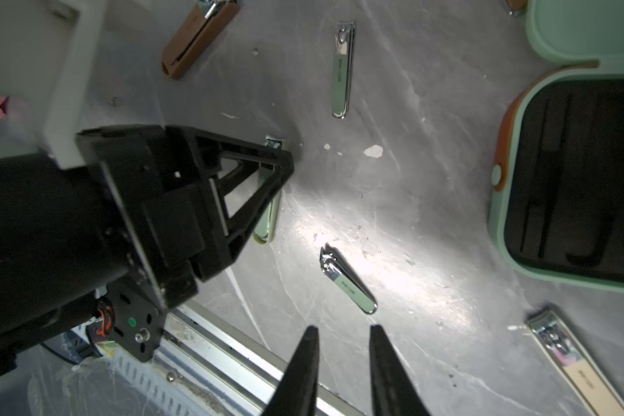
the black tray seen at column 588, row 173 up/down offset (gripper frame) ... up: 44 millimetres
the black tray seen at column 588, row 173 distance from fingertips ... 161 millimetres
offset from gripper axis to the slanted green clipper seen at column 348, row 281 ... right: 12 millimetres / down: 45 millimetres
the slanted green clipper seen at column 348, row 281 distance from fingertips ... 92 millimetres
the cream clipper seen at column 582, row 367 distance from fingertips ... 174 millimetres
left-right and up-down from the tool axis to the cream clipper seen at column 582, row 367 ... right: 158 millimetres / down: 66 millimetres
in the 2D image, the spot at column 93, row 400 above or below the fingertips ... below
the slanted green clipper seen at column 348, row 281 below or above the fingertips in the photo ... above
